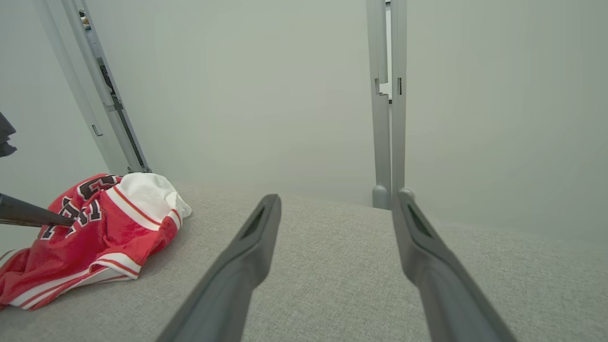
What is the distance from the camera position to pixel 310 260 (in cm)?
29.5

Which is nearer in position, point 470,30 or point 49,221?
point 49,221

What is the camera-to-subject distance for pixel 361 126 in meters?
0.677

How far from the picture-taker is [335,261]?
287mm

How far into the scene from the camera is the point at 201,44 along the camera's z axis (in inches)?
32.44

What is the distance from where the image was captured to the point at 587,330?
0.175m

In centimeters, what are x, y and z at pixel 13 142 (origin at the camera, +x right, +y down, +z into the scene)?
(-74.7, -7.4, 74.4)

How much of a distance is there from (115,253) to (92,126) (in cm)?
74.4

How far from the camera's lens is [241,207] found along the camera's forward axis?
44.7cm

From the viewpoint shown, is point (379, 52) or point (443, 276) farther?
point (379, 52)

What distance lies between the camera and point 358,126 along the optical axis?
0.680 metres

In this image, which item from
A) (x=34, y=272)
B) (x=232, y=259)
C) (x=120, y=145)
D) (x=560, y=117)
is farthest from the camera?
(x=120, y=145)

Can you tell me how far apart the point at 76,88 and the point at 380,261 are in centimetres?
98.3

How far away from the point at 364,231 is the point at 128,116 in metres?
1.165

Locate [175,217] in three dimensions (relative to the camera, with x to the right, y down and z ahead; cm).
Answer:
(-16.1, 5.9, 36.1)

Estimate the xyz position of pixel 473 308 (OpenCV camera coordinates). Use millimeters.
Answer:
(40, 33, 61)

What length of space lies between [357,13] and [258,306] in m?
0.580

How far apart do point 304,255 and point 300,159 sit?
1.717 feet

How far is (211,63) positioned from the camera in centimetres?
83.4

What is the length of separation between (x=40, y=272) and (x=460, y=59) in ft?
2.289

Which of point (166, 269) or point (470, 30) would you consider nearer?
point (166, 269)

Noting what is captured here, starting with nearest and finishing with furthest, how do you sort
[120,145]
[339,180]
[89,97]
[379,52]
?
[379,52], [339,180], [89,97], [120,145]

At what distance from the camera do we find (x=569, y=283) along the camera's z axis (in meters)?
0.219
